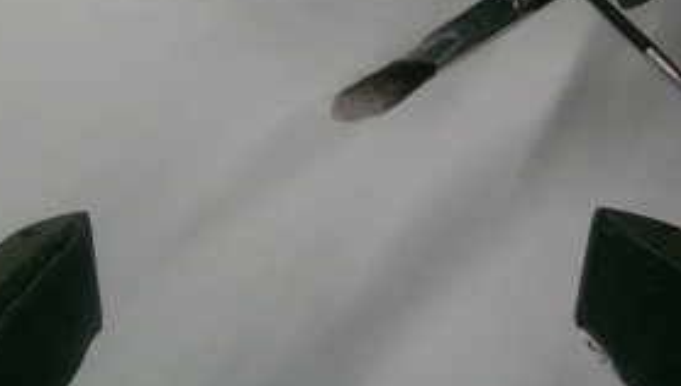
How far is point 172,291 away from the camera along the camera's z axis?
0.19m

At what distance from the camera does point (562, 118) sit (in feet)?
0.86

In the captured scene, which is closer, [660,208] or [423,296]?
[423,296]

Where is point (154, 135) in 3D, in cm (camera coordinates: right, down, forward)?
(-8.3, -2.5, 22.8)

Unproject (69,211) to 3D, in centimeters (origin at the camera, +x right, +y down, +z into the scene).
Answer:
(-10.8, 0.7, 20.1)

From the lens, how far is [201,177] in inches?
8.57

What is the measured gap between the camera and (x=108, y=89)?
0.796 feet

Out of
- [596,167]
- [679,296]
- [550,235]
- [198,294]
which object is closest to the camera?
[679,296]

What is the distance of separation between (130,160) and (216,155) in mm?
36

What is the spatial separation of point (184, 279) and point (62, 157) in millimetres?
82

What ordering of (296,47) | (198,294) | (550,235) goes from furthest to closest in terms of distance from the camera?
(296,47) → (550,235) → (198,294)

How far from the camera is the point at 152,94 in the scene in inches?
9.59

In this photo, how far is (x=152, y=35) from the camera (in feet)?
0.88

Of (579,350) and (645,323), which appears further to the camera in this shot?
(579,350)

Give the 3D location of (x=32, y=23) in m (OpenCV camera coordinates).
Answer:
(-0.163, -0.090, 0.265)

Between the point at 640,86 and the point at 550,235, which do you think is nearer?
the point at 550,235

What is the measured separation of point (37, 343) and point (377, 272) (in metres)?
0.14

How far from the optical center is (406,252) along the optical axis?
20.7 cm

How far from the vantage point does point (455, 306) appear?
196 millimetres

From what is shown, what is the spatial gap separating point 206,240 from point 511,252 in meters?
0.12

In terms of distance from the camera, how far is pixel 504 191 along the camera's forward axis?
0.759ft

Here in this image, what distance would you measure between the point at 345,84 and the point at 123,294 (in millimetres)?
143

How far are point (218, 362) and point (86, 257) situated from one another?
10.1cm
